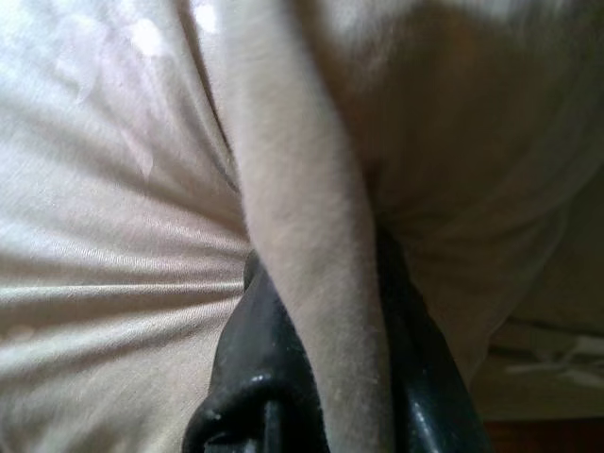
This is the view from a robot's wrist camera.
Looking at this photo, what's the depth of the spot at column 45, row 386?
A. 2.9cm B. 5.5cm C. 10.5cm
C
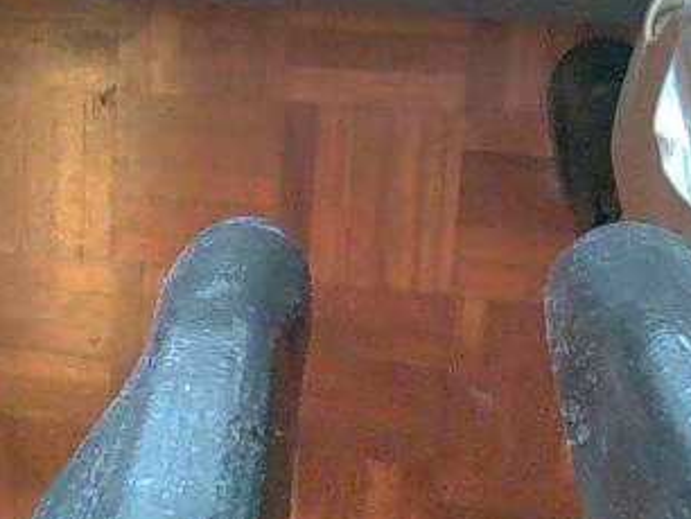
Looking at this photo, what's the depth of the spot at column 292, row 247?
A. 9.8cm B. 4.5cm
A
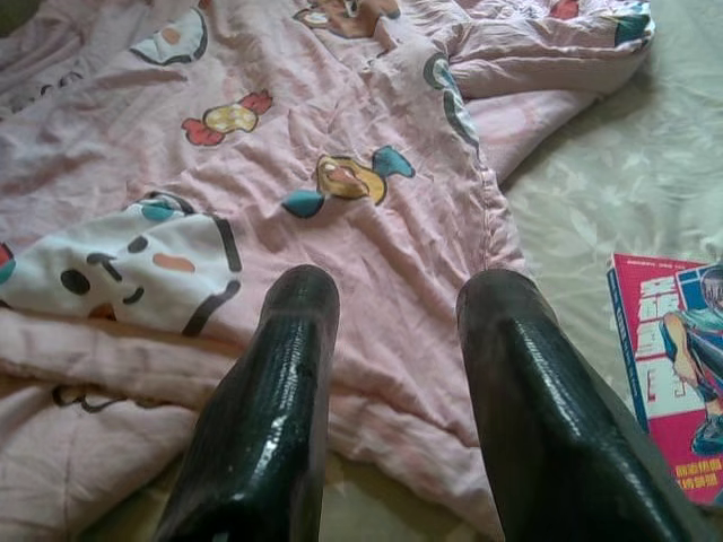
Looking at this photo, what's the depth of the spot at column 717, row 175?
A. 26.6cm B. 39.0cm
B
